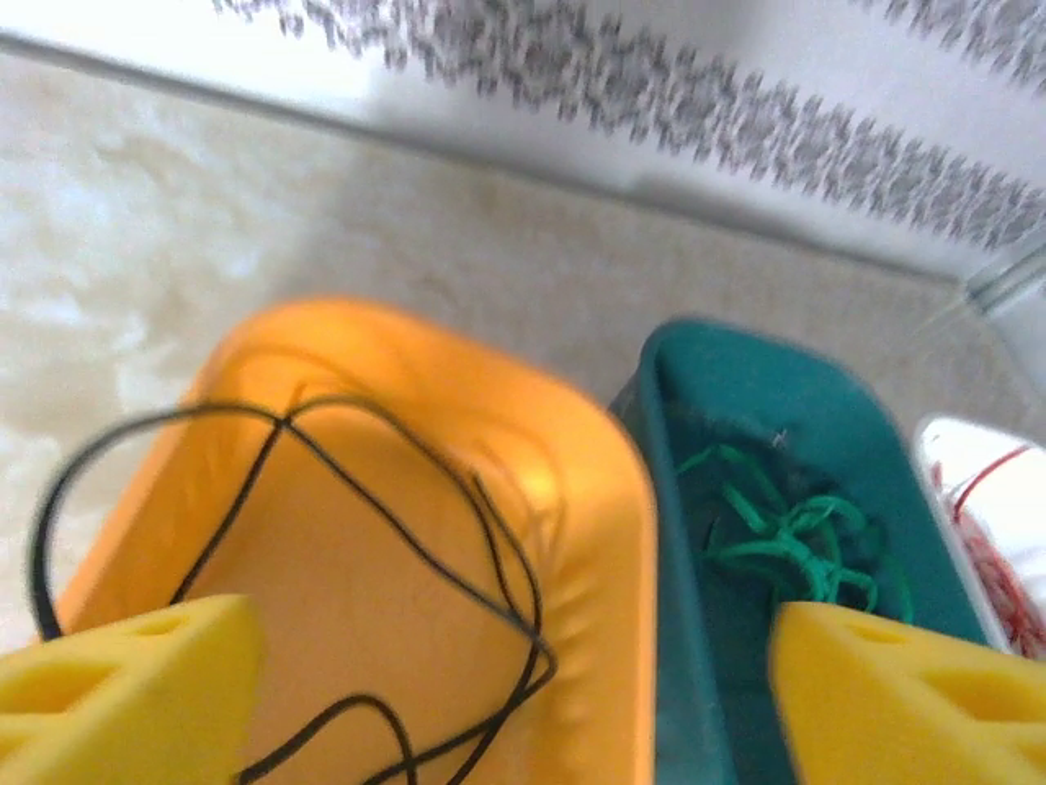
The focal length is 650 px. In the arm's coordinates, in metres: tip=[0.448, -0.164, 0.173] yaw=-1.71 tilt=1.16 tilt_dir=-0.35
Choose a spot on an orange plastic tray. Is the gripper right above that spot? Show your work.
Orange plastic tray: at (357, 617)
Where the gripper would land: (304, 768)
Error right in the image: about 0.009 m
Error up in the image: about 0.050 m
Image right, in the arm's axes = (cos(yaw), sin(yaw)) = (cos(-1.71), sin(-1.71)) = (-0.139, -0.990)
Image up, in the arm's axes = (-sin(yaw), cos(yaw)) = (0.990, -0.139)
Move = error right * image right + error up * image up = 0.009 * (-0.139, -0.990) + 0.050 * (0.990, -0.139) = (0.048, -0.016) m
Target = tip + move = (0.448, -0.164) + (0.048, -0.016) = (0.496, -0.180) m
Distance to move = sqrt(0.048^2 + (-0.016)^2) = 0.051 m
Lined up (within 0.02 m)? 0.051 >= 0.02, so no
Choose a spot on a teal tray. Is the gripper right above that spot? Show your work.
Teal tray: at (760, 388)
Where the gripper would land: (304, 768)
Error right in the image: about 0.203 m
Error up in the image: about 0.194 m
Image right, in the arm's axes = (cos(yaw), sin(yaw)) = (cos(-1.71), sin(-1.71)) = (-0.139, -0.990)
Image up, in the arm's axes = (-sin(yaw), cos(yaw)) = (0.990, -0.139)
Move = error right * image right + error up * image up = 0.203 * (-0.139, -0.990) + 0.194 * (0.990, -0.139) = (0.164, -0.228) m
Target = tip + move = (0.448, -0.164) + (0.164, -0.228) = (0.612, -0.392) m
Distance to move = sqrt(0.164^2 + (-0.228)^2) = 0.281 m
Lined up (within 0.02 m)? 0.281 >= 0.02, so no
